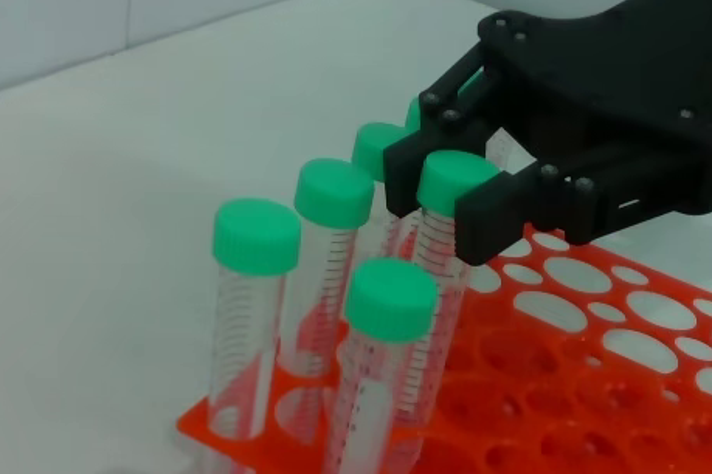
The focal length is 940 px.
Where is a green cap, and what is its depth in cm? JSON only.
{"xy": [258, 233], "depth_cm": 22.0}
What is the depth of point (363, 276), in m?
0.219
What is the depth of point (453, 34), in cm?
76.9
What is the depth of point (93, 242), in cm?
41.1
